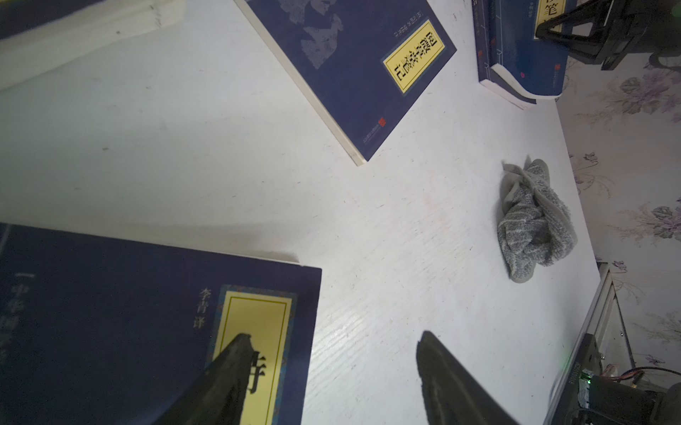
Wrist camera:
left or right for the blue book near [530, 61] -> right
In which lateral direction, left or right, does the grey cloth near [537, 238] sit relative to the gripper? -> right
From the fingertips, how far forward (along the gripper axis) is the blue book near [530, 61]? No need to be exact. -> 33 centimeters
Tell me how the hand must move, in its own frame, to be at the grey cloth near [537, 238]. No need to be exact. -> right: 23 centimeters, then down: 6 centimeters, then forward: 17 centimeters
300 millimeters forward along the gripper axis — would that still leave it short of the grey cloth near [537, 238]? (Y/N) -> N
